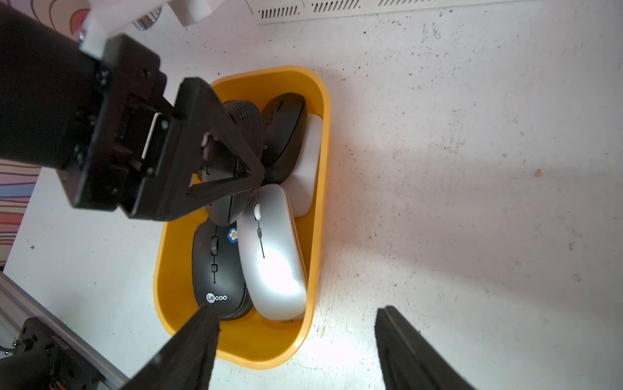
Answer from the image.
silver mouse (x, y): (270, 263)
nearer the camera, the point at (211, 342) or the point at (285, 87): The point at (211, 342).
